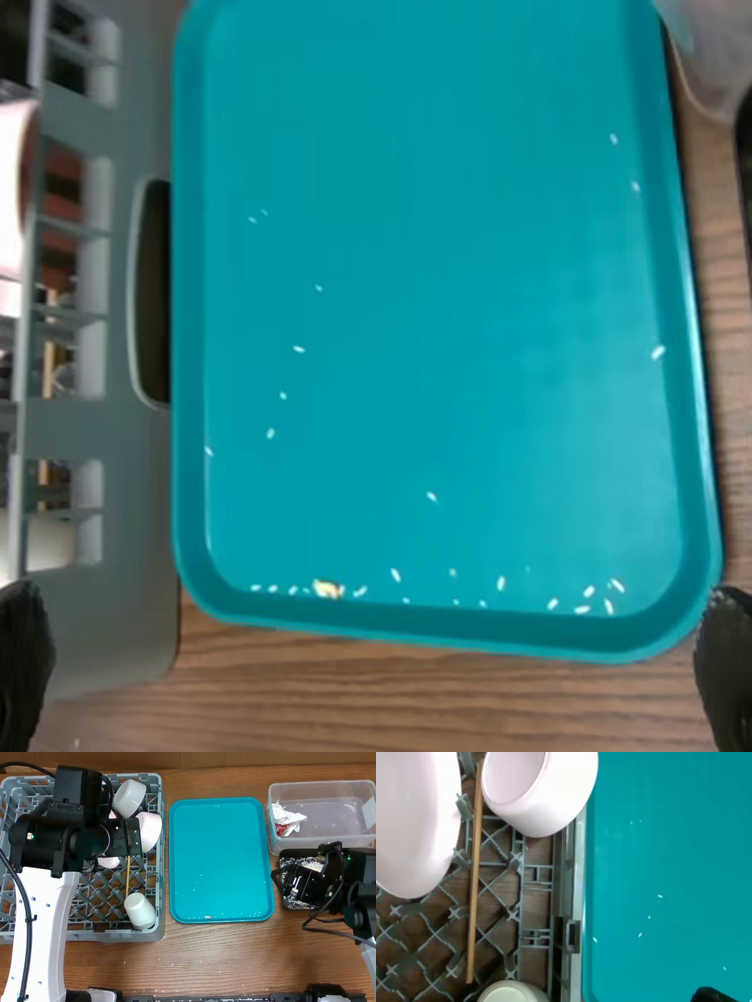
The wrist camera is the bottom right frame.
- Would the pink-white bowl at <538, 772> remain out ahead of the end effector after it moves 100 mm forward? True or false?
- True.
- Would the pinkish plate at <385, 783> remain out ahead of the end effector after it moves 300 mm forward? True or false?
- False.
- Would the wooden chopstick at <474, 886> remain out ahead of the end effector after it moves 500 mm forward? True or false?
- False.
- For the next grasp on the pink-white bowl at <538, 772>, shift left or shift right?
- Right.
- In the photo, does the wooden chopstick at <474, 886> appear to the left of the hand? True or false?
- True.
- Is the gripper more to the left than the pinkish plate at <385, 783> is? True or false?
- False.
